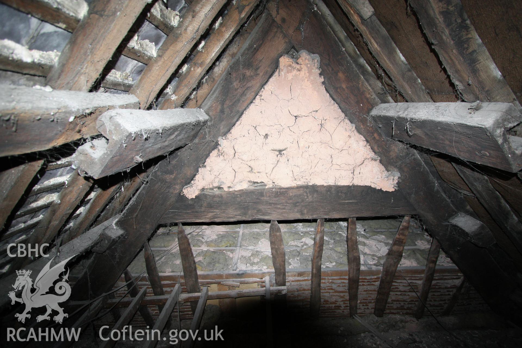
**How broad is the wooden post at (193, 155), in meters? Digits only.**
0.210

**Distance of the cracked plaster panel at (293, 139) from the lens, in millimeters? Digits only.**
2199

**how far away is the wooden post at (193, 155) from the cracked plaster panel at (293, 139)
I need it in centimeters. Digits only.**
82.5

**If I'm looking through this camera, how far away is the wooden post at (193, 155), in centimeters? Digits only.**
213.2

